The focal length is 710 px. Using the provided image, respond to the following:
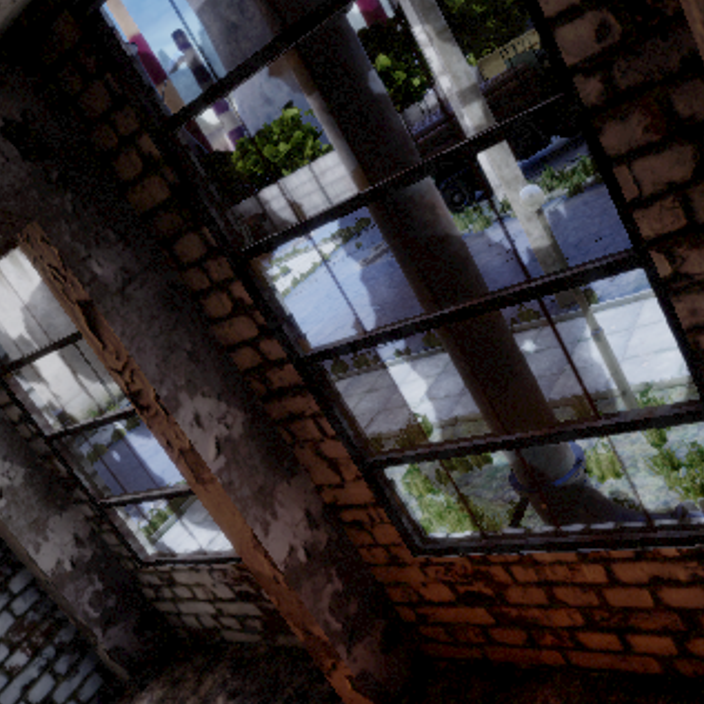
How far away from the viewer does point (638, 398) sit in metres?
10.0

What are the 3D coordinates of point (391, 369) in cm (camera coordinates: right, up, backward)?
(91, -39, -1623)

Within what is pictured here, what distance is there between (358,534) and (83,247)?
3453 millimetres

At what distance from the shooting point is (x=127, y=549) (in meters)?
9.19

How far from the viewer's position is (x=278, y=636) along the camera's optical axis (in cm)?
842

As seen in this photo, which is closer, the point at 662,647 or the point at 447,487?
the point at 662,647

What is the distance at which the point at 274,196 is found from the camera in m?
51.6

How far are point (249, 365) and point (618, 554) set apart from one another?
321 centimetres

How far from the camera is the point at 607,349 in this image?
9479mm

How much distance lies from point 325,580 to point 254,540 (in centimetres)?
83

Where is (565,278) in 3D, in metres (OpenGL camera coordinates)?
(1.27, 0.44, -4.23)

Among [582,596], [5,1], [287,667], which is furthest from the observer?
[287,667]

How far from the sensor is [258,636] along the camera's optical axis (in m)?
8.67

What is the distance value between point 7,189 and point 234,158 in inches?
2044

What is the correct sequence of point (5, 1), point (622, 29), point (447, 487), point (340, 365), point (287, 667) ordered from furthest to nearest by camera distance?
1. point (340, 365)
2. point (447, 487)
3. point (287, 667)
4. point (5, 1)
5. point (622, 29)

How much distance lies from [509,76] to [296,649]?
22809mm

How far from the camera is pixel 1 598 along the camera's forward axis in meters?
8.71

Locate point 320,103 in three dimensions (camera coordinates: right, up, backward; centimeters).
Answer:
(-24, 193, -548)

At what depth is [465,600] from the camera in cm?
632

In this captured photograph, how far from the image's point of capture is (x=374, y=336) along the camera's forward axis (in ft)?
17.1

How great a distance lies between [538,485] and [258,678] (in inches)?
164

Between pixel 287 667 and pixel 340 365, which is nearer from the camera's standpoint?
pixel 287 667

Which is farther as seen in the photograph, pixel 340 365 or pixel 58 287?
pixel 340 365
